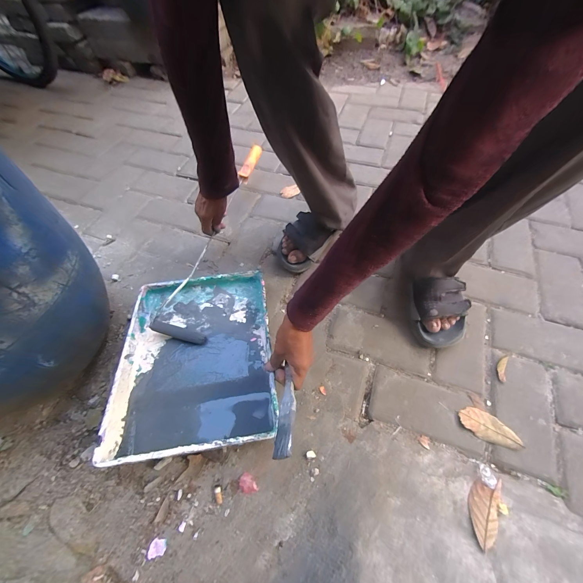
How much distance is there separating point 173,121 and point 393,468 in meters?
1.389

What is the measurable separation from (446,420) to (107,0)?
2.214 metres

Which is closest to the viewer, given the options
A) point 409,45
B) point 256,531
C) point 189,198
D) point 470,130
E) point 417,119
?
point 470,130

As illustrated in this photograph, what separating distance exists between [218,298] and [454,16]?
1888 mm

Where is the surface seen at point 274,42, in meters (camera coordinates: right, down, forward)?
(-0.020, -0.305, 0.324)

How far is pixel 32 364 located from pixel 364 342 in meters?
0.569

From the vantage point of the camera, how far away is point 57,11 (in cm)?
126.8

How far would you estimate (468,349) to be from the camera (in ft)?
1.805

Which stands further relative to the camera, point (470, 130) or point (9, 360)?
point (9, 360)

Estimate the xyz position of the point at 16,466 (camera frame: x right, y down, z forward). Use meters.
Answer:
(-0.470, 0.299, 0.452)

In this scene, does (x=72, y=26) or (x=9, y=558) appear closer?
(x=9, y=558)

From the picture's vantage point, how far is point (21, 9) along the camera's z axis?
1182mm

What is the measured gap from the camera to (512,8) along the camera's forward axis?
18.5 centimetres

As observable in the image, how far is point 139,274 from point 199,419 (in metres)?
0.410

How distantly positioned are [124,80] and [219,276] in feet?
4.732

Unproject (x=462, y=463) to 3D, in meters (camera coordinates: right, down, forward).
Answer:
(0.292, 0.294, 0.453)

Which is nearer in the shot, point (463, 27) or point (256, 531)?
point (256, 531)

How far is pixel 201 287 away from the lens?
2.067 feet

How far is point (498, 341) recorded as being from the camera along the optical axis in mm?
559

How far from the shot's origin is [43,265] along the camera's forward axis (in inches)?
14.98

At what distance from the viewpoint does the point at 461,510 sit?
0.406m

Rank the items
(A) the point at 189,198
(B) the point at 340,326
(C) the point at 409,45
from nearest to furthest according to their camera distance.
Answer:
(B) the point at 340,326, (A) the point at 189,198, (C) the point at 409,45

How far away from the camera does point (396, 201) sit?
27.9 centimetres
